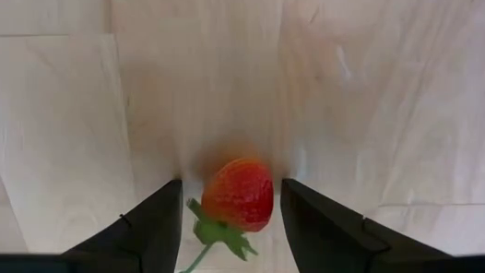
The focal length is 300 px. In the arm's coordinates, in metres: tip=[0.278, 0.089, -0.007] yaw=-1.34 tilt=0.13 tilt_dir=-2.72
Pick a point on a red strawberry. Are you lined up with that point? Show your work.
Red strawberry: at (232, 212)
Spot straight below the gripper: (230, 192)
Gap right in the image ≈ -0.001 m
Gap up in the image ≈ 0.003 m
Image right, in the arm's axes = (cos(yaw), sin(yaw)) = (cos(-1.34), sin(-1.34)) = (0.229, -0.973)
Image up, in the arm's axes = (-sin(yaw), cos(yaw)) = (0.973, 0.229)
Move = gap right · image right + gap up · image up = -0.001 · (0.229, -0.973) + 0.003 · (0.973, 0.229) = (0.003, 0.002) m
Goal = tip + move = (0.278, 0.089) + (0.003, 0.002) = (0.281, 0.091) m
Length of the move = √(0.003² + 0.002²) = 0.004 m
Lined up (within 0.02 m)? 0.004 < 0.02, so yes
